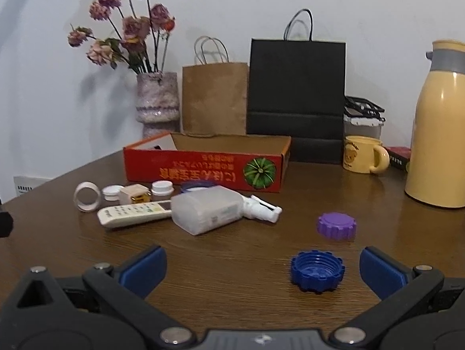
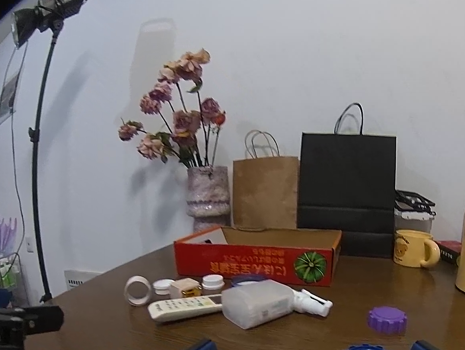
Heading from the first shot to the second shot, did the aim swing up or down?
up
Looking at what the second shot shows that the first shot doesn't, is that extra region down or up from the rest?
up
